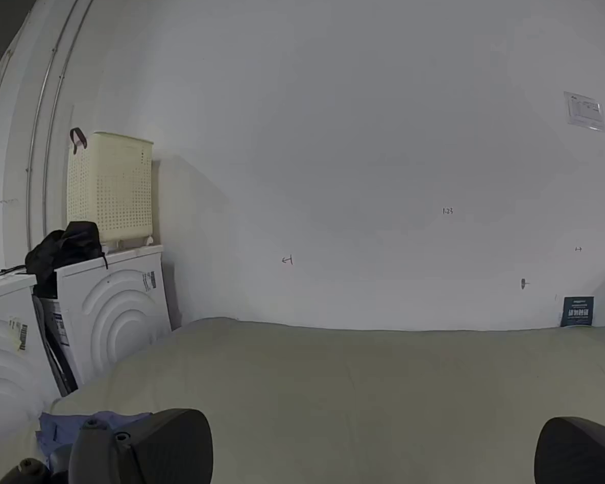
Seen from the camera, pixel [551, 177] lies at a depth of 84.6 cm.
distance from pixel [296, 98] to pixel [320, 370] is roughly 103.2 cm
From the viewpoint of this photo, pixel [467, 407] is 48.3 cm away.
The distance from pixel [407, 408] to pixel [467, 407] is 13.8 cm.
From the lens, pixel [320, 370] is about 75.1 cm away.
Out of pixel [288, 238] and pixel [407, 408], the one further from the camera is pixel [288, 238].
